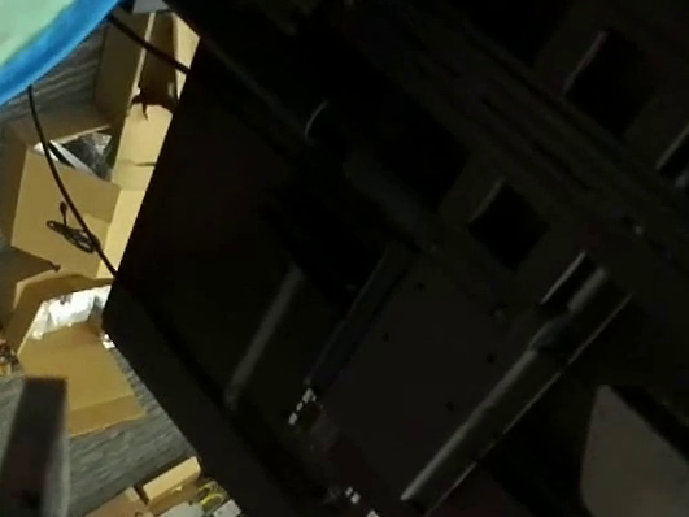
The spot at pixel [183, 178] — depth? 127.3 cm
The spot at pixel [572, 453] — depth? 90.6 cm
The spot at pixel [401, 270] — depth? 95.9 cm
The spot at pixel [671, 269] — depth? 76.8 cm
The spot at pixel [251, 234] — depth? 116.9 cm
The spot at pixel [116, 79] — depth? 217.7 cm
